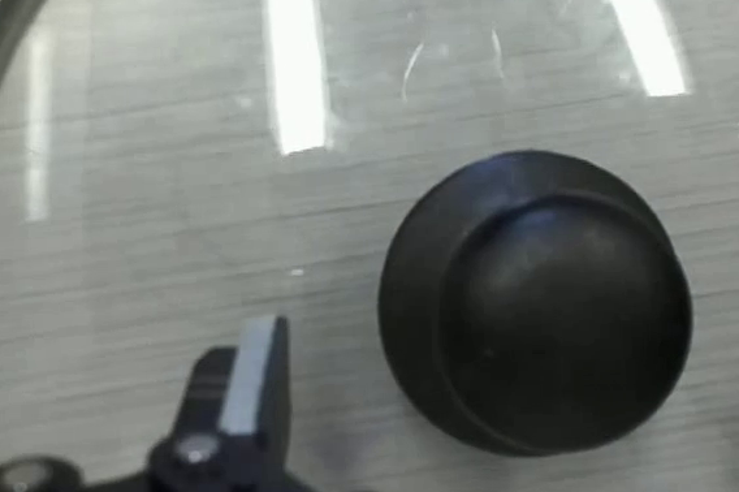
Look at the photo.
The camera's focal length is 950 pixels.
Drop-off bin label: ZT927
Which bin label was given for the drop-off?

The drop-off bin label is ZT927.

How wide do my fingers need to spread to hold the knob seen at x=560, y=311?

Approximately 58 millimetres.

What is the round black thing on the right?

It looks like a smooth black knob or lid with a raised, rounded top, though I can't be sure which.

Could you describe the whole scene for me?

A round, black, domed object sits on a grey surface with a streaky, wood-like grain. Bright strips of light are reflected near the top, and part of a dark mechanical gripper reaches in from the bottom left.

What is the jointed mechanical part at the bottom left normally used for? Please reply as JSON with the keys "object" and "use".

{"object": "gripper finger", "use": "gripping and holding objects"}

